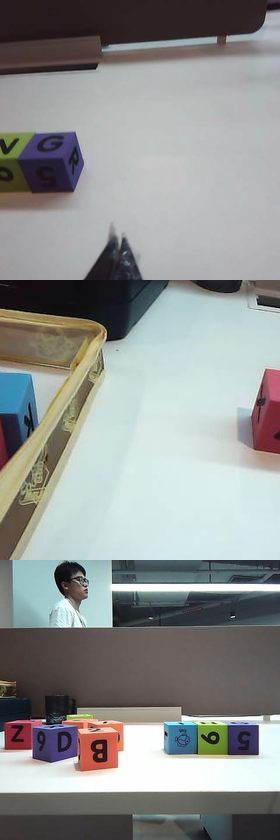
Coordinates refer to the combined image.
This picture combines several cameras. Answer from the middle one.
Compute the norm of the vector from pixel (37, 341) to pixel (180, 546). [meters] Answer in JSON.
=> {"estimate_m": 0.245}
How far from pixel (248, 400) is pixel (91, 448) (meters)? Answer in JSON.
=> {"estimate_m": 0.166}
Give me the difference in range between pixel (248, 400) and pixel (196, 481), the first being farther. [meters] Answer in JSON.
=> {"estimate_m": 0.094}
Give me the direct distance from pixel (196, 481) to pixel (246, 479). [meters] Answer in JSON.
=> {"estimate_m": 0.039}
Let me know the depth of pixel (37, 341). [meters] Answer in JSON.
=> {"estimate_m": 0.390}
